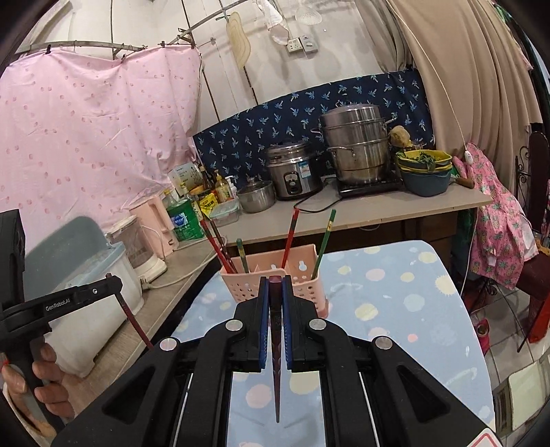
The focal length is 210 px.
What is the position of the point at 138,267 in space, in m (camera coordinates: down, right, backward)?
(0.128, -0.485, -0.626)

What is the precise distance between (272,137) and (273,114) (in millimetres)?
138

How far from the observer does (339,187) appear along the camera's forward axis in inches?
33.89

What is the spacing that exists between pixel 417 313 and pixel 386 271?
14.9 centimetres

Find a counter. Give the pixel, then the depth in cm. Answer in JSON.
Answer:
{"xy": [361, 210], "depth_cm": 71.9}

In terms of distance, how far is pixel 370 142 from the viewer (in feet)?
2.311

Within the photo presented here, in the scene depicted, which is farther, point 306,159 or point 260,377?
point 306,159

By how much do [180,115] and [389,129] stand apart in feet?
3.870

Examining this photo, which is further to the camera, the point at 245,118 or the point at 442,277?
the point at 245,118

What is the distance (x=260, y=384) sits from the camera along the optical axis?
303mm

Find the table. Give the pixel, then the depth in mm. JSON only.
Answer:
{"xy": [395, 303], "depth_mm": 363}

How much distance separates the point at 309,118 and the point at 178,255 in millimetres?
945

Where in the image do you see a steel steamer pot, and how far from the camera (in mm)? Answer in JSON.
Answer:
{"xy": [358, 144], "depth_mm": 718}

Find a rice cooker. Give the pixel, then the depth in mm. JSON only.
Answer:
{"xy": [292, 172], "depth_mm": 933}

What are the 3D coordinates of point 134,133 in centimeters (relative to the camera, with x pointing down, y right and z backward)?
(-48.8, -70.9, -80.6)

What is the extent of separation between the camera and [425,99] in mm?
750

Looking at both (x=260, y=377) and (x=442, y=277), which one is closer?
(x=260, y=377)

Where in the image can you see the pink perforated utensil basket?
(303, 279)

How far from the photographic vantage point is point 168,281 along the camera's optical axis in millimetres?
603

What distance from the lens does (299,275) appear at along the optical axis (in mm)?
430

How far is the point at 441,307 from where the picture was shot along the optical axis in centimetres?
29.9

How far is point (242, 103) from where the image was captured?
3.826ft
